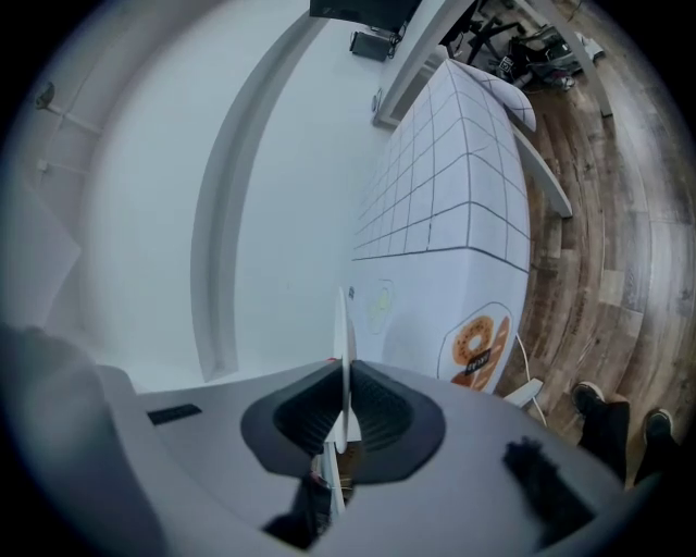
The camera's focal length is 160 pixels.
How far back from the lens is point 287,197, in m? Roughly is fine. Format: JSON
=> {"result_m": 0.74}
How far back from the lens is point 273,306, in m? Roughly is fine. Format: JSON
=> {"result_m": 0.84}
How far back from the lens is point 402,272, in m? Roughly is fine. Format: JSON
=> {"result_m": 0.29}
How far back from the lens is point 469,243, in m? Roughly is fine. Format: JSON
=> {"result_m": 0.16}
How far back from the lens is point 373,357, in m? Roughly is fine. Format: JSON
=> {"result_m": 0.36}
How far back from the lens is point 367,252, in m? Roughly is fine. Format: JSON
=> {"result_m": 0.56}
